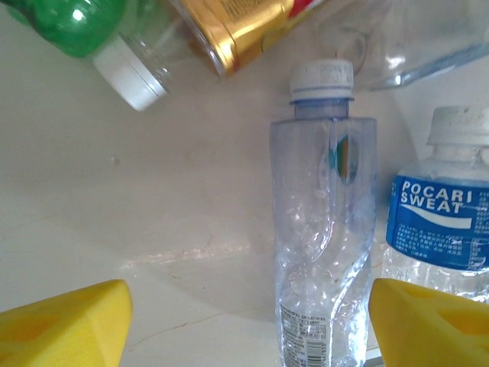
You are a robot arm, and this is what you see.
> To reach the Pocari Sweat bottle at (443, 222), does the green bottle at (72, 23) need to go left or right, judging by the image?
right
> Does forward motion of 1 inch put the gripper's fingertips on the far side of the point level with the green bottle at (72, 23)?
No.
> Could you check if the gold-labelled bottle at (244, 27) is to the left or right of the green bottle at (72, 23) in this image?
right
